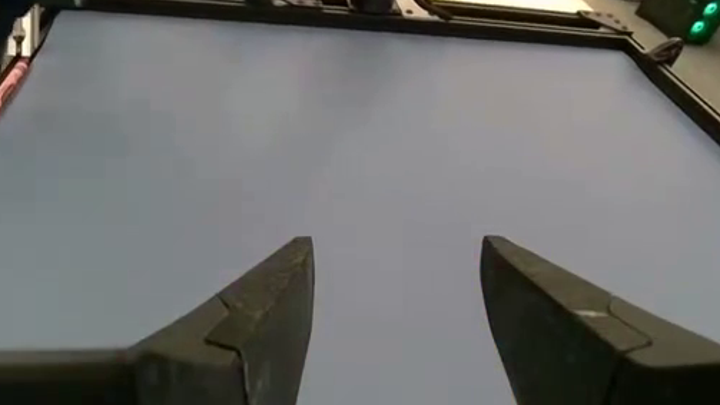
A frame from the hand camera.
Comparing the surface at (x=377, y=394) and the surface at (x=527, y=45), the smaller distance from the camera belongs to the surface at (x=377, y=394).
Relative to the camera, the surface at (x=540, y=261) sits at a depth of 8.9 cm.
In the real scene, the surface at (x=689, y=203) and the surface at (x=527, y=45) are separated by 29.4 cm, point to point.
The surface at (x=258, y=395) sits 6.5 cm from the camera.
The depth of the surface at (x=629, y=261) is 36.5 cm.
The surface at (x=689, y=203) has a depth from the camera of 42.6 cm.
